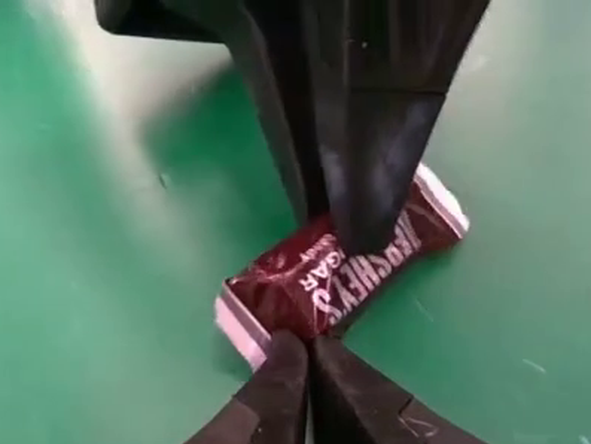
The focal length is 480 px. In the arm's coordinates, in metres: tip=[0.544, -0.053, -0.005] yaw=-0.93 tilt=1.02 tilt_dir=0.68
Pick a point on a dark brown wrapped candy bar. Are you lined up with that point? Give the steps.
Dark brown wrapped candy bar: pixel (338, 276)
Going straight down, the gripper lands at: (309, 357)
Error right in the image ≈ 0.006 m
Error up in the image ≈ 0.012 m
Image right, in the arm's axes = (cos(yaw), sin(yaw)) = (cos(-0.93), sin(-0.93)) = (0.598, -0.802)
Image up, in the arm's axes = (-sin(yaw), cos(yaw)) = (0.802, 0.598)
Move = error right * image right + error up * image up = 0.006 * (0.598, -0.802) + 0.012 * (0.802, 0.598) = (0.013, 0.002) m
New position = tip + move = (0.544, -0.053) + (0.013, 0.002) = (0.557, -0.051) m
Distance to move = sqrt(0.013^2 + 0.002^2) = 0.013 m
Lined up (within 0.02 m)? 0.013 < 0.02, so yes
